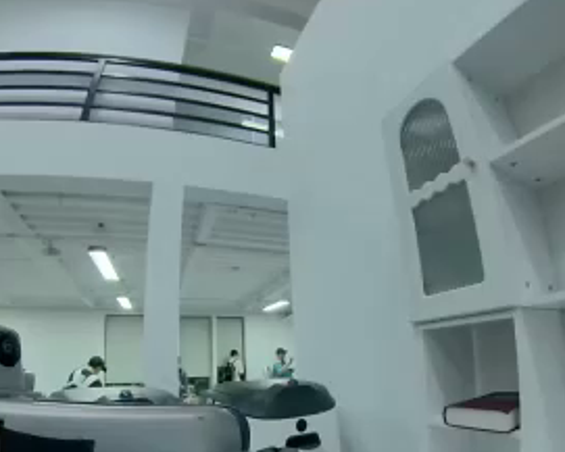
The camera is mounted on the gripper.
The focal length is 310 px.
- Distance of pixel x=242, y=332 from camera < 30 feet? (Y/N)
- Y
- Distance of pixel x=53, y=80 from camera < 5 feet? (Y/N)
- N
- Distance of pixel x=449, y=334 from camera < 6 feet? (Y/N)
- Y
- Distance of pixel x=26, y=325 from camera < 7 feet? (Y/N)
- N
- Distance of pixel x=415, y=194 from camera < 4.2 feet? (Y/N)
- Y
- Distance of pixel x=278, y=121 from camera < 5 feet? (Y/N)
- N
